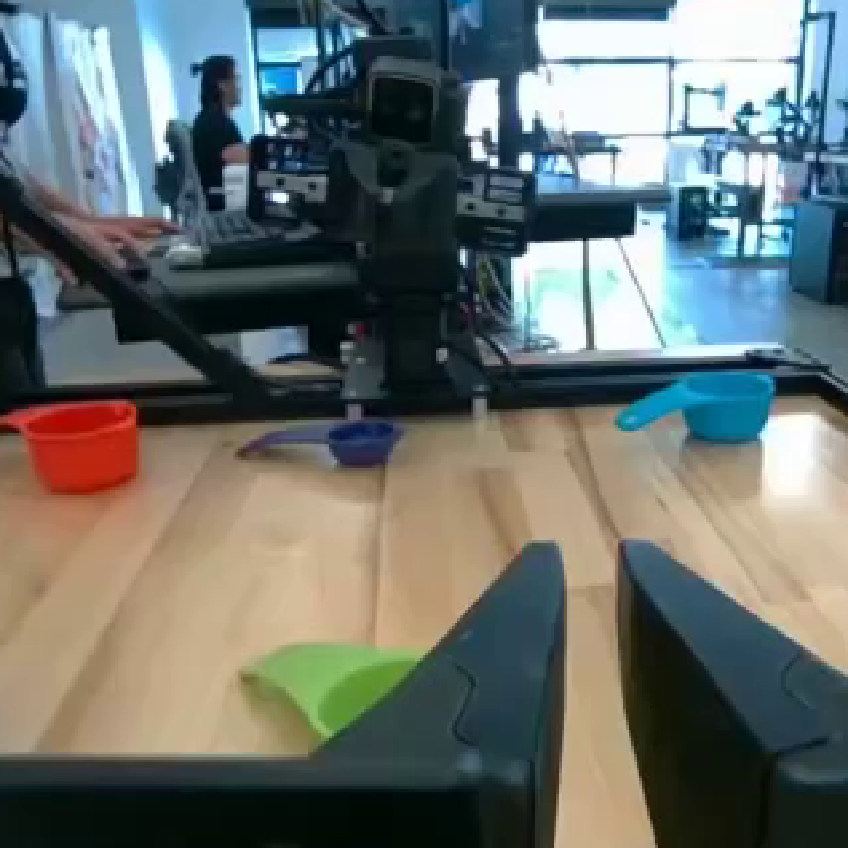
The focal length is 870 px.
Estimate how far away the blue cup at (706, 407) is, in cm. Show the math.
Physical size ~ 10.9 cm
Edges: (629, 407), (769, 407)
Size in pixels = 769 - 629 = 140 px
Distance from the camera = focal length * physical size / size in pixels = 870 * 10.9 / 140 = 67.7 cm
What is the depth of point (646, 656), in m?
0.091
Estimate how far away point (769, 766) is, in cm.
6.1
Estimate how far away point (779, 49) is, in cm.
495.0
